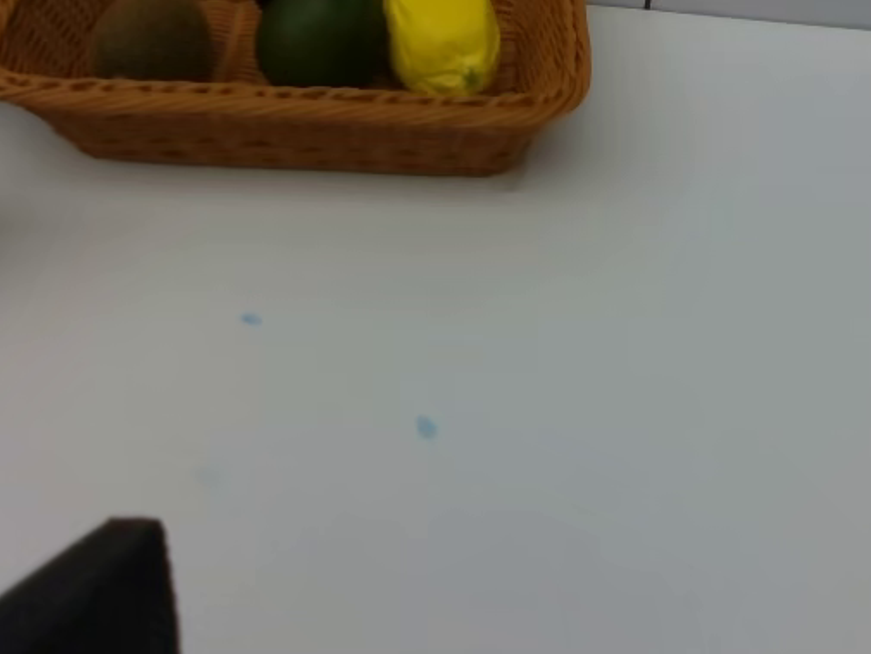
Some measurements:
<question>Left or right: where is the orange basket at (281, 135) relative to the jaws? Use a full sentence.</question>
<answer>To grasp the orange basket at (281, 135), the jaws have to slide left.</answer>
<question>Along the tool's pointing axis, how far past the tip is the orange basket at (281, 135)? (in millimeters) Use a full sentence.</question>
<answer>The orange basket at (281, 135) lies ahead of the gripper tips, along the gripper axis, by 416 millimeters.</answer>
